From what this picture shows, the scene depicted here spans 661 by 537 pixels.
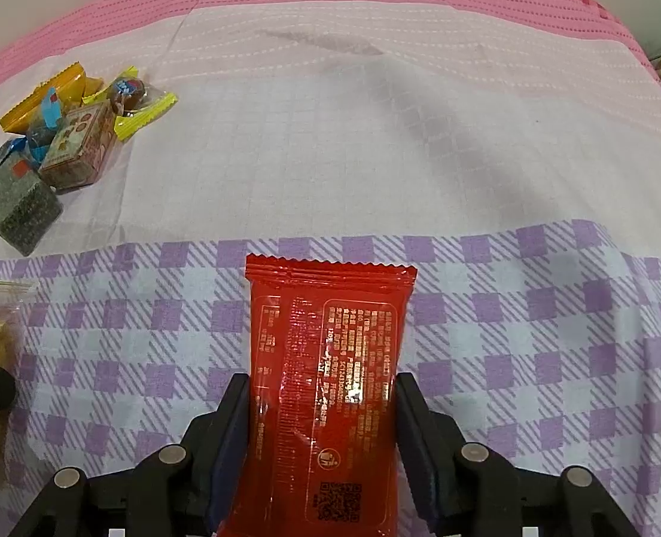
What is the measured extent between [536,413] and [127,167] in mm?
208

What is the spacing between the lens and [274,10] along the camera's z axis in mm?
233

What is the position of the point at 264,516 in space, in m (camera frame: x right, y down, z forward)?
(-0.017, 0.063, 0.078)

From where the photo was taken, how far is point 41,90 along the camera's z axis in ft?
0.49

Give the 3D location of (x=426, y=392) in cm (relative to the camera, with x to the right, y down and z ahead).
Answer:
(3.1, 4.0, 11.2)

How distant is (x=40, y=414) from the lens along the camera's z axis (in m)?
0.10

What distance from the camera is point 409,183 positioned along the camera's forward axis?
15.1cm

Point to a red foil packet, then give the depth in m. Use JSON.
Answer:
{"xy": [325, 397], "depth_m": 0.092}

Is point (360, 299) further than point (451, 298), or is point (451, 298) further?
point (451, 298)

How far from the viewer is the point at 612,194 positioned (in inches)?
6.06

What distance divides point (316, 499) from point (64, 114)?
211 mm

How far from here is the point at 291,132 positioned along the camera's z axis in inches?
6.52

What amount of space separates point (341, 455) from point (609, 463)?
107mm

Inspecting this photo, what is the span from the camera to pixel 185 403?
0.366 ft

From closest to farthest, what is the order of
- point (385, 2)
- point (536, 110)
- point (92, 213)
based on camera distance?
point (92, 213) < point (536, 110) < point (385, 2)

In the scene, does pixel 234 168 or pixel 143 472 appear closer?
pixel 143 472

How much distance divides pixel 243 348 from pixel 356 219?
6.5cm

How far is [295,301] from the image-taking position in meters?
0.10
